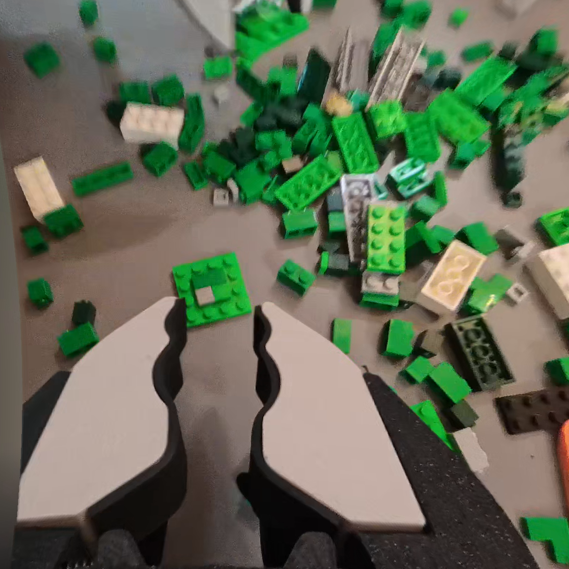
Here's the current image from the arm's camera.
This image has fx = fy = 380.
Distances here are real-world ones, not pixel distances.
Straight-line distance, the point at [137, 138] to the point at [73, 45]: 0.090 m.
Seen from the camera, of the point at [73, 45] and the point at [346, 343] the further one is the point at [73, 45].
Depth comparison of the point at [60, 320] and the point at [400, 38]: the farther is the point at [400, 38].
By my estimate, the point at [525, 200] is 0.232 m from the camera.
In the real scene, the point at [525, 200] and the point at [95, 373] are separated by 0.232 m, point to point.
